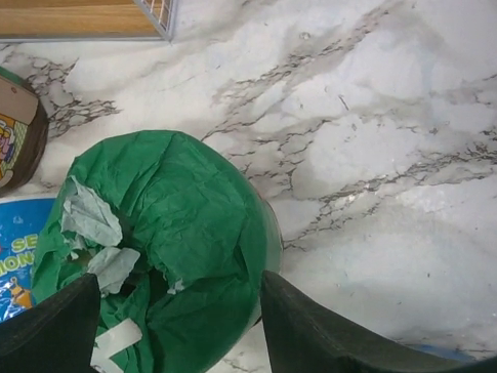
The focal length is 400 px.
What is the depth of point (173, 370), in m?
0.163
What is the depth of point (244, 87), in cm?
27.7
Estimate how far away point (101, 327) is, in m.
0.170
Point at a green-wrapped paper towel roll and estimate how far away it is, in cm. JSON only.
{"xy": [154, 214], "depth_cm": 15.4}
